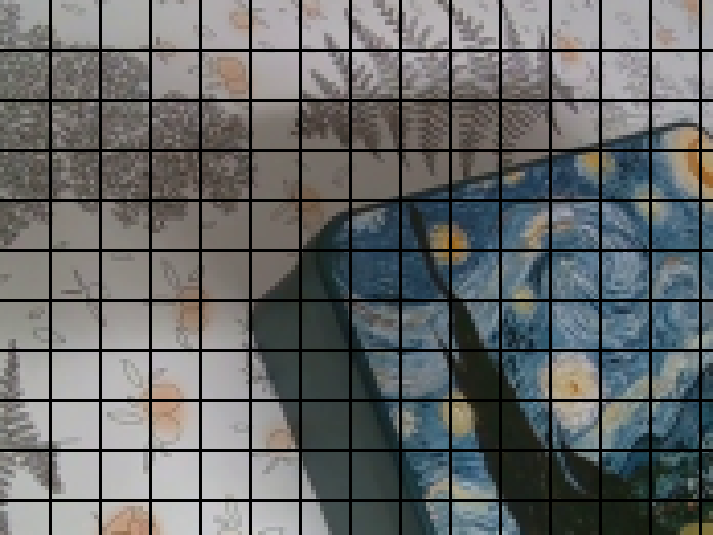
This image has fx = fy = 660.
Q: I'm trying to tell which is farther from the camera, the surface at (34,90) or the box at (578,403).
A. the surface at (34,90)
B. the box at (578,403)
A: A.
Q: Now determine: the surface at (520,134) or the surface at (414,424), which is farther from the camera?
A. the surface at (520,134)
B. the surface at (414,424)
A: A.
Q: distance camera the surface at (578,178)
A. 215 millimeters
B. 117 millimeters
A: A.
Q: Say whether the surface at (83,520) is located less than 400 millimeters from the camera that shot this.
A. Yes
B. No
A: A.
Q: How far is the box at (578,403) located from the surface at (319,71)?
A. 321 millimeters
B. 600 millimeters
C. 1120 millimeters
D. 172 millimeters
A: D.
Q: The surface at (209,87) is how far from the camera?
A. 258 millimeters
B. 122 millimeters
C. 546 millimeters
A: A.
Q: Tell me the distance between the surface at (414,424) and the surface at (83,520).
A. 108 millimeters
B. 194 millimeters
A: A.
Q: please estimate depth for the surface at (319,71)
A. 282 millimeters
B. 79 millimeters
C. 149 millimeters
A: A.
